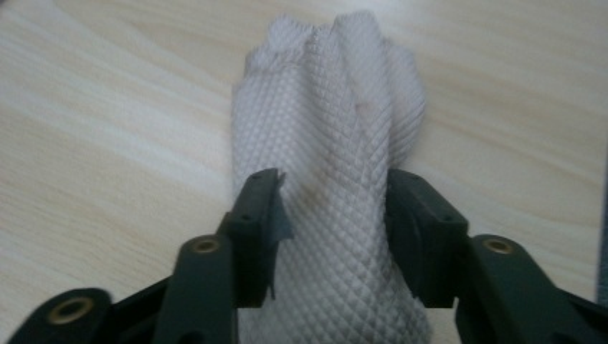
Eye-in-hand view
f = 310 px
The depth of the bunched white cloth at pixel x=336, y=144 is 9.4cm.
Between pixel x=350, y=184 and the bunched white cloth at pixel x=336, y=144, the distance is 1.3cm.
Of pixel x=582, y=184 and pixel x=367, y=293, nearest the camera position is pixel x=367, y=293.
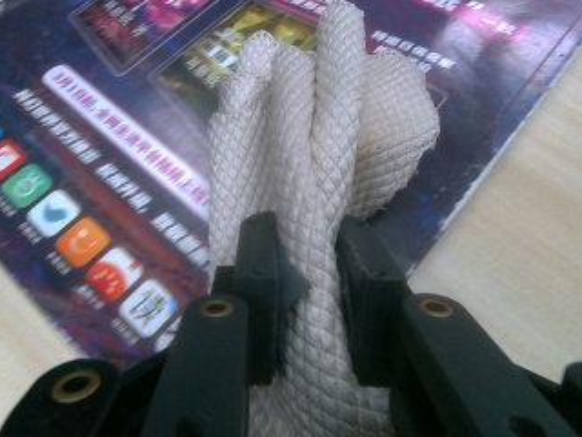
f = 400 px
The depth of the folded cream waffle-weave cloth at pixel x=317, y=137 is 8.5cm.
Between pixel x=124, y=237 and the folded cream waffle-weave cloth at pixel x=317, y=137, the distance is 6.8cm.
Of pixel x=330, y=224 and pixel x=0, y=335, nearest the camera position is pixel x=330, y=224.
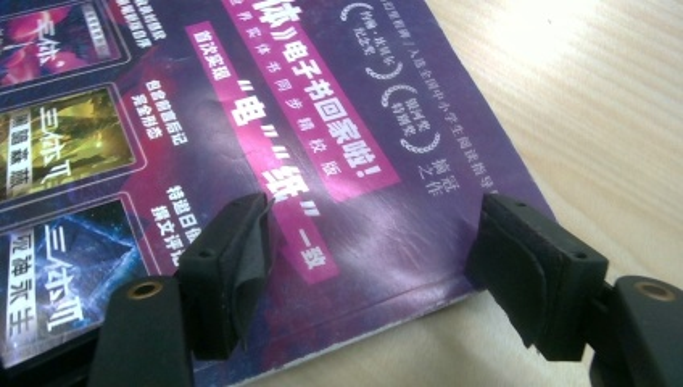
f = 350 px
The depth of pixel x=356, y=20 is 13.5cm.
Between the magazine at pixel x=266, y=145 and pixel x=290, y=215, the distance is 2.3cm.
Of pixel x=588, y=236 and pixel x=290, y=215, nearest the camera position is pixel x=290, y=215.
